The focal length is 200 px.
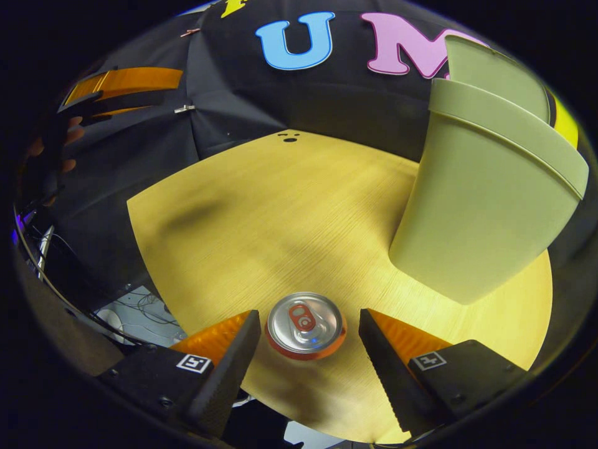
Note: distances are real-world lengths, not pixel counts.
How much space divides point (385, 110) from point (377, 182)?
287mm

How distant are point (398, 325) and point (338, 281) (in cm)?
13.4

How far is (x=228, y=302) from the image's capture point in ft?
0.72

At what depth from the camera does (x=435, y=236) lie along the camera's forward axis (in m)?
0.19

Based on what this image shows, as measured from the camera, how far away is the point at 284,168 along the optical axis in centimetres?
49.2

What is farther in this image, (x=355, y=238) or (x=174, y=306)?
(x=355, y=238)

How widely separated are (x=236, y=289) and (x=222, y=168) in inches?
16.51

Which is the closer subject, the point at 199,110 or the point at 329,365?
the point at 329,365

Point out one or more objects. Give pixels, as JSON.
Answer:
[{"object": "round metal can", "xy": [305, 324]}]

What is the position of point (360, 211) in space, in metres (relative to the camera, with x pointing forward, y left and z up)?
(0.345, -0.109, 0.028)

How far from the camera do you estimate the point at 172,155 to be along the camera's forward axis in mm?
749

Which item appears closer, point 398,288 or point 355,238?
point 398,288

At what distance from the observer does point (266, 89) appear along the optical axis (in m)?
0.63

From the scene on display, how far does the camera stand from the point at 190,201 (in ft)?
1.31

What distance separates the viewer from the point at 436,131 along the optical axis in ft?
0.42

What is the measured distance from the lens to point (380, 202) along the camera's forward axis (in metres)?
0.36

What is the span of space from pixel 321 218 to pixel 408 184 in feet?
0.83

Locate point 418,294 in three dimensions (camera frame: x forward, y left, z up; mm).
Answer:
(211, -155, -101)
